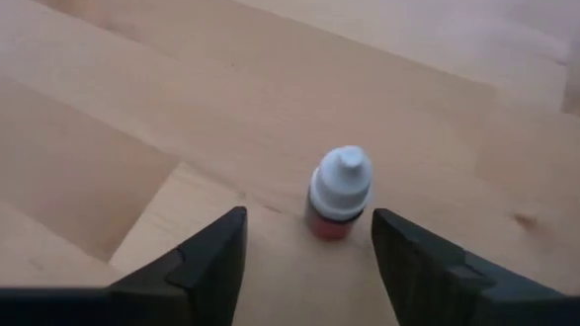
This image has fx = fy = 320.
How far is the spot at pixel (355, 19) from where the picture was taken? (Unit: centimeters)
about 17 cm
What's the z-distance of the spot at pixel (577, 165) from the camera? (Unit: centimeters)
about 13 cm
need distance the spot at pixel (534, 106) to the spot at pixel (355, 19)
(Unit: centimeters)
about 10 cm
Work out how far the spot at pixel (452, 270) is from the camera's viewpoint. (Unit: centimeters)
about 6 cm
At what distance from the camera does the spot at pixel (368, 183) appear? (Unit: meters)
about 0.09 m
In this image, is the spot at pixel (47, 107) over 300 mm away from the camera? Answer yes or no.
no
